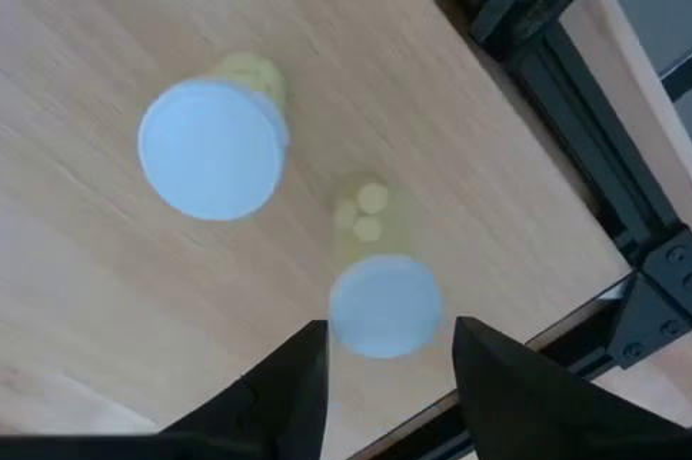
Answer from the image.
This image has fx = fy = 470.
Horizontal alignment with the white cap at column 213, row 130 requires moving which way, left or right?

left

